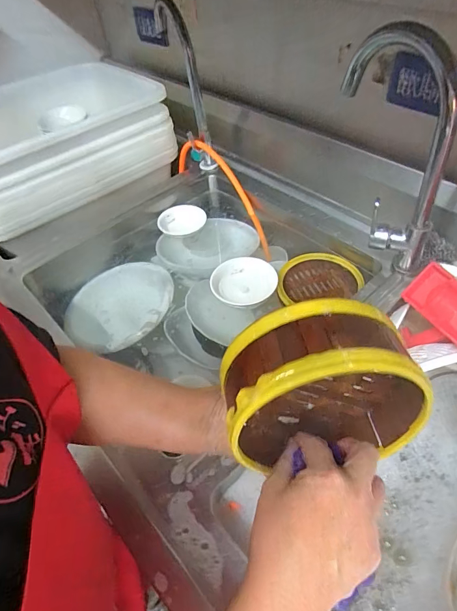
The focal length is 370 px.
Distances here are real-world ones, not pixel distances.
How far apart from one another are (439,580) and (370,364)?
352 mm

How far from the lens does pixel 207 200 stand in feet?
3.08

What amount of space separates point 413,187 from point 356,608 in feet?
2.04

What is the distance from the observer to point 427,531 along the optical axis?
45.0cm

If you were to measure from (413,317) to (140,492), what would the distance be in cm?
54.1

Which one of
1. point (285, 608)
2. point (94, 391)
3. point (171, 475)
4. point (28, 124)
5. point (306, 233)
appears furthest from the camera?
point (28, 124)

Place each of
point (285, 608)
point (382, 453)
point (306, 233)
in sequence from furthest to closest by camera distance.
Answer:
1. point (306, 233)
2. point (382, 453)
3. point (285, 608)

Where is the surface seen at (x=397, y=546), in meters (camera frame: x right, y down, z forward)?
(0.209, 0.296, 0.443)

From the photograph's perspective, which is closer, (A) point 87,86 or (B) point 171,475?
(B) point 171,475

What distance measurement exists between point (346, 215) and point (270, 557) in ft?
2.19

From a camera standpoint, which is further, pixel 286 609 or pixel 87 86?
pixel 87 86

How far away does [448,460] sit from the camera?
0.50 metres

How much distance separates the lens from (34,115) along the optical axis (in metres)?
1.01

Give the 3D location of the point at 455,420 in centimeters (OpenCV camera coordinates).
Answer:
(34.2, 17.3, 53.7)

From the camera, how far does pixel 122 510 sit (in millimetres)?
445

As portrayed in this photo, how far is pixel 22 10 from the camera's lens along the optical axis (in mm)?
1059

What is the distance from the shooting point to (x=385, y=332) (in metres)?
0.30

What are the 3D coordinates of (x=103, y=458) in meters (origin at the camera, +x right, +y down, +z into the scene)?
(-0.156, 0.193, 0.479)

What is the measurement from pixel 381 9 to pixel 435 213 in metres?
0.46

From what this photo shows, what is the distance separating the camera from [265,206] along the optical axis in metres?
0.87

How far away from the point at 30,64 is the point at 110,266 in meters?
0.81

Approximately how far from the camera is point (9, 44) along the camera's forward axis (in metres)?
1.10

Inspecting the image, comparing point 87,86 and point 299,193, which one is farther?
point 87,86
